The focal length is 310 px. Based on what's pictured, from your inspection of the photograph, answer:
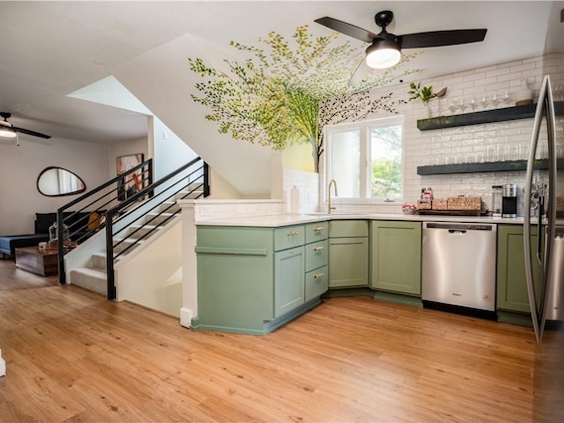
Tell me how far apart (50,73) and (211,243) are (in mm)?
2750

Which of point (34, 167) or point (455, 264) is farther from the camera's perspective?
point (34, 167)

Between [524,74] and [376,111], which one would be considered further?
[376,111]

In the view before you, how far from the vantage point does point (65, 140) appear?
7.02 m

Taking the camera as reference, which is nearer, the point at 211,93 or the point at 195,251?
the point at 195,251

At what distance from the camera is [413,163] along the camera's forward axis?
11.9ft

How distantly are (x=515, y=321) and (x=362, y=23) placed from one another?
276 cm

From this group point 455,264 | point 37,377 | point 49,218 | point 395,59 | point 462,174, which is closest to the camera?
point 37,377

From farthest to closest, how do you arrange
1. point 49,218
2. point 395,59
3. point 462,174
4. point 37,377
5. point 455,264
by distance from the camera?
point 49,218
point 462,174
point 455,264
point 395,59
point 37,377

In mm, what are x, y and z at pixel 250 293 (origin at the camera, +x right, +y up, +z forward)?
(-249, -648, 2453)

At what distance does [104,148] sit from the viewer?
7719mm

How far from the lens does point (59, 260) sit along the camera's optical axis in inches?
160

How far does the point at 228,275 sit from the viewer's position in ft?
8.15

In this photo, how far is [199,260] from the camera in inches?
100

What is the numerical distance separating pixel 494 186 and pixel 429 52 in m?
1.45

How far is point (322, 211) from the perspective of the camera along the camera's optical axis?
4.26m

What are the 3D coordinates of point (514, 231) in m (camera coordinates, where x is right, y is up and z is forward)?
(1.91, -0.16, 2.55)

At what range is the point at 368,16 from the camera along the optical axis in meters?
2.34

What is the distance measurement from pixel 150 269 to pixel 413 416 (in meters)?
3.11

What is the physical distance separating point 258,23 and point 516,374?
2.99 m

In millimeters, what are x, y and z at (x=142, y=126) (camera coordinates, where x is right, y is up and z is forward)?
(-2661, 1623, 5939)

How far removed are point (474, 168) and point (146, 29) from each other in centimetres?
329

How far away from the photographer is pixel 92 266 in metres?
4.32
